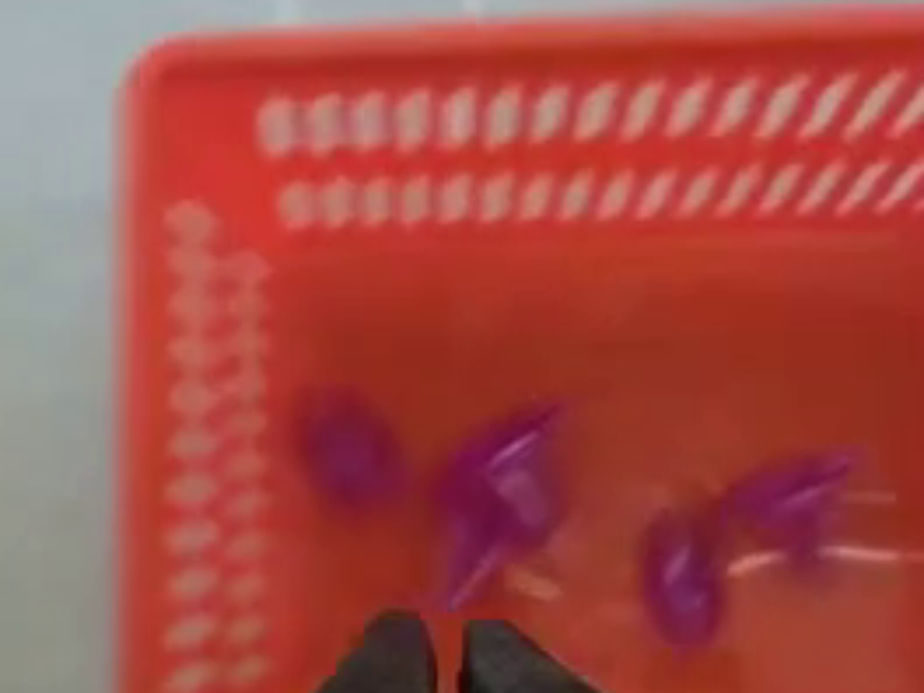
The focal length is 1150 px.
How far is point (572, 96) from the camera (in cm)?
17.0
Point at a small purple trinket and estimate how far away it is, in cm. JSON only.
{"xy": [351, 456], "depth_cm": 20.7}
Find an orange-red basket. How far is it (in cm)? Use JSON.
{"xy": [827, 229], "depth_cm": 20.6}
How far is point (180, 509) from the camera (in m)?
0.168
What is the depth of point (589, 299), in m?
0.209
